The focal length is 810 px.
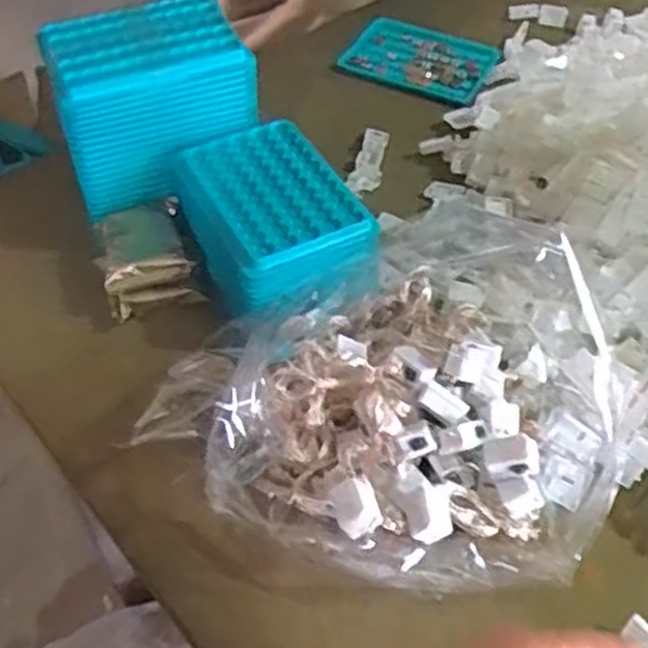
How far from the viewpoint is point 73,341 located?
53.6 centimetres

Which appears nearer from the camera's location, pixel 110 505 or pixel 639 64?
pixel 110 505

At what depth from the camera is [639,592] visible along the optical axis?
0.448 m

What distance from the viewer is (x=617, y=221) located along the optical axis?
542mm

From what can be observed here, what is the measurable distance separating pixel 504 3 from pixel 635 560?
567 mm

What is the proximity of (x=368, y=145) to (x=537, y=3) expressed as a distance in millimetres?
289

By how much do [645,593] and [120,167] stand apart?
15.96 inches

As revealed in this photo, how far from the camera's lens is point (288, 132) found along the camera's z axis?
0.555m

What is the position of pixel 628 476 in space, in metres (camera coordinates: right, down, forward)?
(0.175, 0.087, 0.474)

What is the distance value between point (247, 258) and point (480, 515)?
20.0 centimetres

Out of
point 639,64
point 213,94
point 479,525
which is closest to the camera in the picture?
point 479,525

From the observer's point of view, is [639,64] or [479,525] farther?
[639,64]

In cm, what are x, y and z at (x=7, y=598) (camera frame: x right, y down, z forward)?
(-44.0, 38.2, 113.0)

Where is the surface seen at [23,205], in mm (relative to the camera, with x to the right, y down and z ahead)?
(-236, -93, 630)

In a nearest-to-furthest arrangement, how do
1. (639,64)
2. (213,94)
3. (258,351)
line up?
(258,351) → (213,94) → (639,64)

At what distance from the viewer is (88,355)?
53.7cm

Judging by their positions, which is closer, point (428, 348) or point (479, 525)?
point (479, 525)

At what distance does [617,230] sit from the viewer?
541 millimetres

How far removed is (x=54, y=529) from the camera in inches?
45.37

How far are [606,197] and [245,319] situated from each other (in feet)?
0.870

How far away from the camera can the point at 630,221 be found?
0.540 meters

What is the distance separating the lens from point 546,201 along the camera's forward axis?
586 mm

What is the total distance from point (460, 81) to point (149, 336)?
368mm
